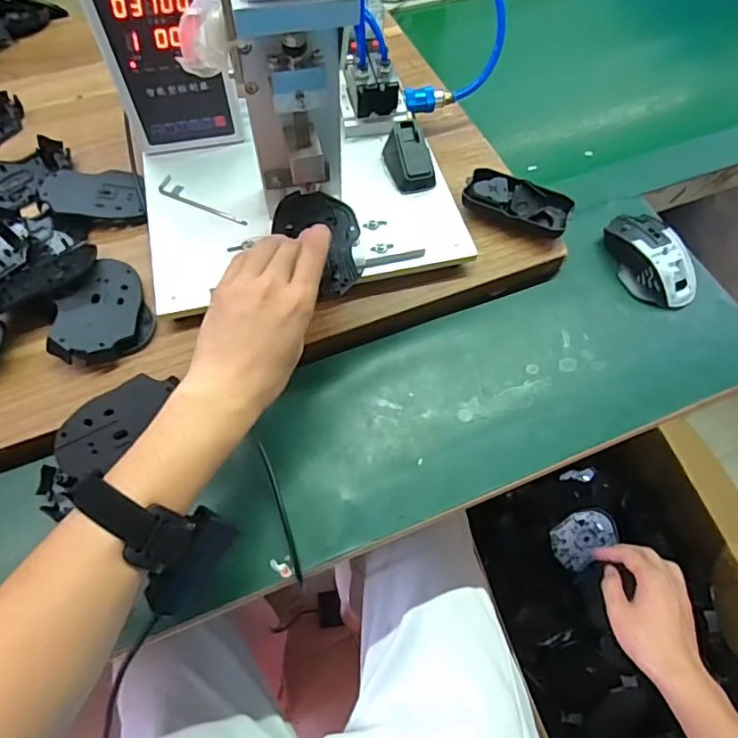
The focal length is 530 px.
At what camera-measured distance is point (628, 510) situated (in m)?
0.84

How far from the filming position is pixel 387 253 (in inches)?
19.46

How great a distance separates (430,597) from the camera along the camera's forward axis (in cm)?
53.1

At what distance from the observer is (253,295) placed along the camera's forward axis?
371 mm

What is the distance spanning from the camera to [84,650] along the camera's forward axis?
29.0 cm

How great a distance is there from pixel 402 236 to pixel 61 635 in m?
0.40

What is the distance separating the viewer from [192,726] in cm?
50.4

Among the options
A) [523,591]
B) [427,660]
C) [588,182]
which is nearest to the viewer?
[427,660]

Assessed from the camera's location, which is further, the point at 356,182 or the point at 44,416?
the point at 356,182

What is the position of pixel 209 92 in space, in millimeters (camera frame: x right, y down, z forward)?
(-155, -268, 514)

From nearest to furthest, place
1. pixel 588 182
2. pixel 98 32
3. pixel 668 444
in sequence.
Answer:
pixel 98 32, pixel 588 182, pixel 668 444

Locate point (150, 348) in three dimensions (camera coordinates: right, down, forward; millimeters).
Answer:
(-198, -18, 481)

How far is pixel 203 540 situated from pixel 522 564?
0.58 m

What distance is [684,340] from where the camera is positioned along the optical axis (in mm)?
534

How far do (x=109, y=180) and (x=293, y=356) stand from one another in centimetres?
33.1

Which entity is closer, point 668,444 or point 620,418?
point 620,418

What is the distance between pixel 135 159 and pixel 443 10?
56.7cm

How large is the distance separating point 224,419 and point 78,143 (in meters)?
0.45

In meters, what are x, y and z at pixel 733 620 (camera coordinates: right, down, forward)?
(0.562, 0.389, 0.821)

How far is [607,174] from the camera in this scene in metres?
0.64

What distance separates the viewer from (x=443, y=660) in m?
0.51

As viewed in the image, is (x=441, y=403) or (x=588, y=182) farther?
(x=588, y=182)

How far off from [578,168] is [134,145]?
1.668ft
